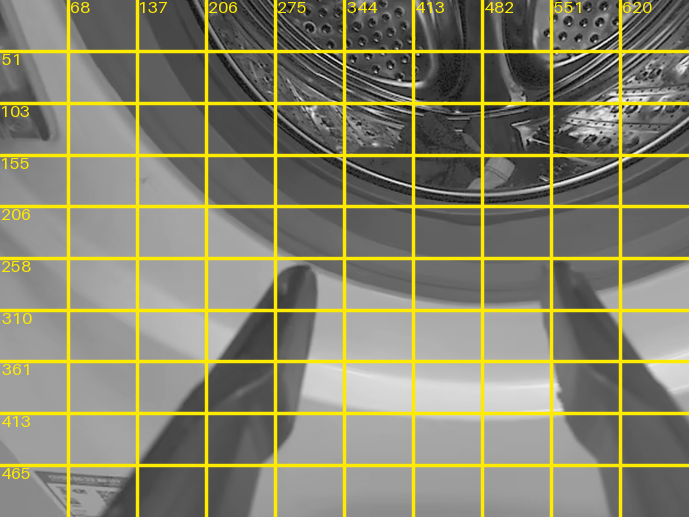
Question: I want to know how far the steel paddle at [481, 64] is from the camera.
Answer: approximately 0.610 m

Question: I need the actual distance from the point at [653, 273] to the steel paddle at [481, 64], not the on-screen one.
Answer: approximately 0.400 m

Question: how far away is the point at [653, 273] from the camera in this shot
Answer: approximately 0.277 m

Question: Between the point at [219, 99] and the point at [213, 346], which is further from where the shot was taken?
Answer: the point at [213, 346]

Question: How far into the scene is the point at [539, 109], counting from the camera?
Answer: approximately 0.613 m

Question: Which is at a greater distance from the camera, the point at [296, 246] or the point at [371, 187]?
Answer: the point at [371, 187]

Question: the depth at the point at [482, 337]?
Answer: approximately 0.325 m

